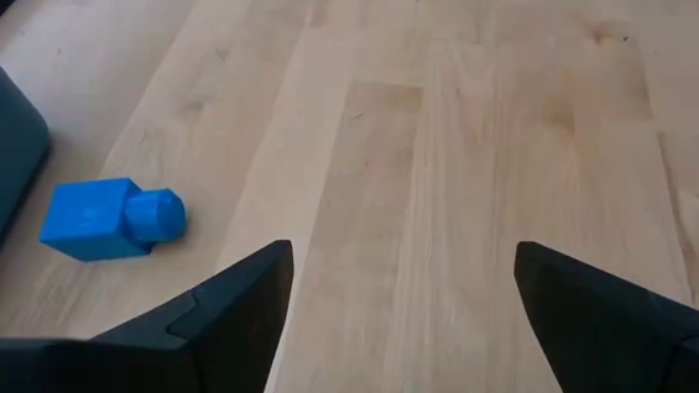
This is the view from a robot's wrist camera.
**Question:** How distant is point [339, 99] from the blue block at [110, 216]?
**Answer:** 14.6 cm.

**Question:** Depth-wise, how much farther is point [57, 32] than point [645, 249]?
**Answer:** 12.9 cm.

**Question:** So how far away from us is the blue block at [110, 216] in this picture?
**Answer:** 19.7 cm.

**Question:** Compared with point [229, 314], is point [547, 199] closer to the camera? (Y/N)
**Answer:** N.

**Question:** How much distance separates the camera from point [656, 278]?
**Answer:** 18.6 cm.

**Question:** Tell me the distance from the viewpoint to point [509, 316].
**Answer:** 18.5 cm.

